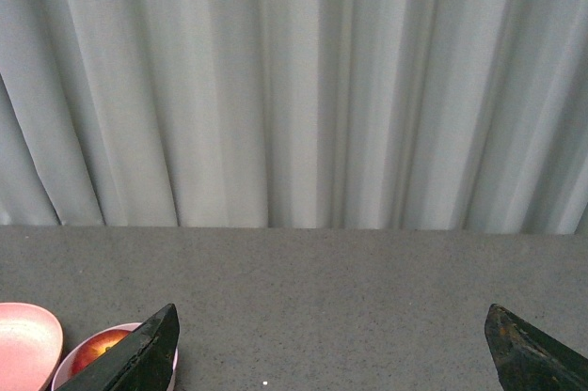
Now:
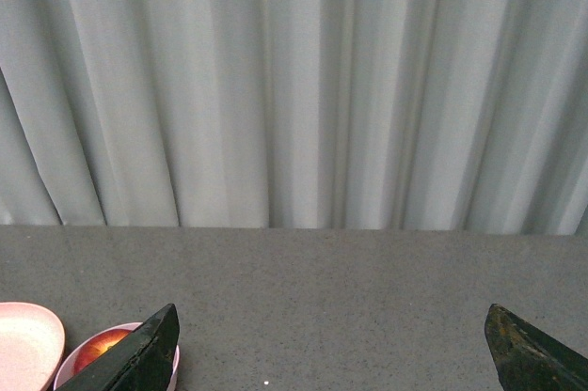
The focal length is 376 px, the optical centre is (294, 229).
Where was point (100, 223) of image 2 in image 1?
[99, 223]
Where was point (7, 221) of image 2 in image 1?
[6, 221]
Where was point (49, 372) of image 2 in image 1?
[47, 373]
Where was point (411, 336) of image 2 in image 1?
[410, 336]
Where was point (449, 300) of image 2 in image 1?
[448, 299]
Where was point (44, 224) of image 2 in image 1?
[43, 224]
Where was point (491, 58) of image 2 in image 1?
[490, 57]
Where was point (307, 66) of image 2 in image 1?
[305, 65]
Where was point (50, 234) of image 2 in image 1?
[48, 234]
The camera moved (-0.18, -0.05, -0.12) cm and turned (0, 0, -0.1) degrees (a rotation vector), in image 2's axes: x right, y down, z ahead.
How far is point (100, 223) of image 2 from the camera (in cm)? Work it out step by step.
Match in image 1: (99, 223)
Lens distortion: small
With the camera's turn undone = (99, 223) rotated by (0, 0, 0.1) degrees = (99, 223)
Shift in x = 99 - 100 = -1 px, too small to triangulate
Estimated depth ≈ 73.0 cm
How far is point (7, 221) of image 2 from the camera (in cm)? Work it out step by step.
Match in image 1: (6, 221)
Lens distortion: small
With the camera's turn undone = (6, 221) rotated by (0, 0, 0.1) degrees = (6, 220)
Shift in x = 6 - 7 = -1 px, too small to triangulate
Estimated depth ≈ 73.3 cm
